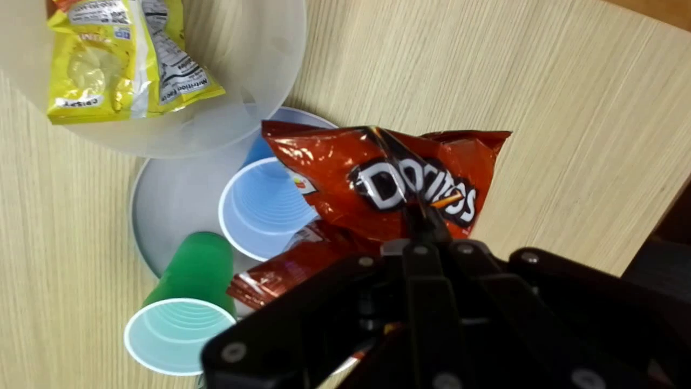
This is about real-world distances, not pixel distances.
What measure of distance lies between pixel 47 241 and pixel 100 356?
0.559ft

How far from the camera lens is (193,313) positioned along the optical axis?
15.66 inches

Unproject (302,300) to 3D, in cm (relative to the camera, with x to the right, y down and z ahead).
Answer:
(-1.2, 2.8, 10.3)

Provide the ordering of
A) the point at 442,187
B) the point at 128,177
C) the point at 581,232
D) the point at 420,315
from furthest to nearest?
the point at 581,232 → the point at 128,177 → the point at 442,187 → the point at 420,315

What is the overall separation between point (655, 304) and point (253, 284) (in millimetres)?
131

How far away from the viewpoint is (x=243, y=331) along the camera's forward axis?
0.092m

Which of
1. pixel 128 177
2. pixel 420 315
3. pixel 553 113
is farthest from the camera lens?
pixel 553 113

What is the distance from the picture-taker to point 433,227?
146 millimetres

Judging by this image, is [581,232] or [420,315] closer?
[420,315]

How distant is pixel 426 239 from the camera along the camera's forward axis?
5.41 inches

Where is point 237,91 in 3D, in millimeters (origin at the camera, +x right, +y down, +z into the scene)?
(-99, -92, 354)

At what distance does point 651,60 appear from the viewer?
43.5cm

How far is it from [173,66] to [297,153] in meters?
0.196

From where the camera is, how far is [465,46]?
15.33 inches

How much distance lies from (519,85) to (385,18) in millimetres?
163

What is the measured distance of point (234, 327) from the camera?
0.307 feet

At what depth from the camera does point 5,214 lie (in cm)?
38.5

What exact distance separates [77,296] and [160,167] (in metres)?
0.189

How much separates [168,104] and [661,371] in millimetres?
332

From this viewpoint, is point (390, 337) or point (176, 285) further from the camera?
point (176, 285)

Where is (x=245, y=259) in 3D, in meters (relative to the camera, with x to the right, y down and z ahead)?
(-0.118, 0.075, 0.458)

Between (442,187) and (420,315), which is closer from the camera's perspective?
(420,315)

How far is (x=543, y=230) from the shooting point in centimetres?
51.6
